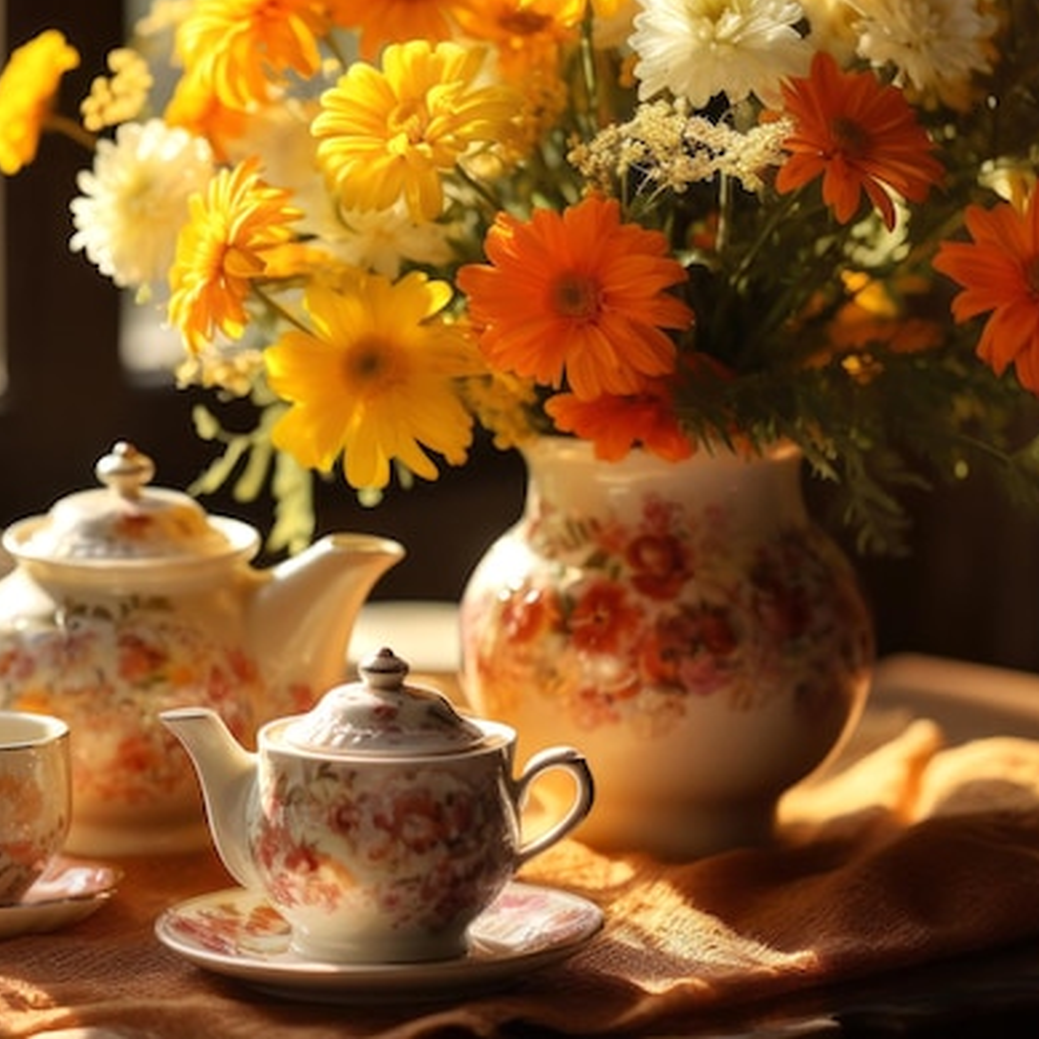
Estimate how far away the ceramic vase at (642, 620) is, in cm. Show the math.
Edge pixels: (660, 458), (660, 856)
Real size ≈ 15.8 cm
Size in pixels = 856 - 458 = 398 px
Focal length ≈ 4560 px
Depth = focal length · real size / size in pixels = 4560 · 15.8 / 398 = 181.0 cm
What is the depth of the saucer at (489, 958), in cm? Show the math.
Edge pixels: (154, 932), (605, 921)
Real size ≈ 16.5 cm
Size in pixels = √((605 - 154)² + (932 - 921)²) = 451 px
Depth = focal length · real size / size in pixels = 4560 · 16.5 / 451 = 166.8 cm
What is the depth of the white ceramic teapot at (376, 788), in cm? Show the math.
Edge pixels: (200, 788), (595, 788)
Real size ≈ 14.2 cm
Size in pixels = 595 - 200 = 395 px
Depth = focal length · real size / size in pixels = 4560 · 14.2 / 395 = 163.9 cm
